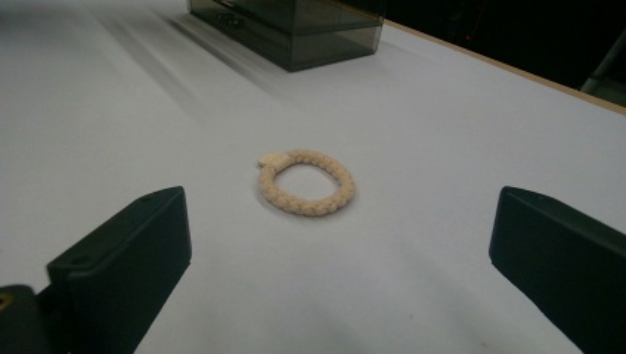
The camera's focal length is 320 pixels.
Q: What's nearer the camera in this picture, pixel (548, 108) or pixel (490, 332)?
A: Pixel (490, 332)
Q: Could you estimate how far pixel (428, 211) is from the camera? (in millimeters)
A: Approximately 183 mm
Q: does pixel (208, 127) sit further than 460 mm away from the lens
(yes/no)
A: No
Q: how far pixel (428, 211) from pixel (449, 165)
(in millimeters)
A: Approximately 55 mm
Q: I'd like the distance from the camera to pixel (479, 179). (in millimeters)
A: Approximately 212 mm
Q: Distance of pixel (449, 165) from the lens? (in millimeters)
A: Approximately 221 mm
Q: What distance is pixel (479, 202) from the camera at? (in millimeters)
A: Approximately 193 mm
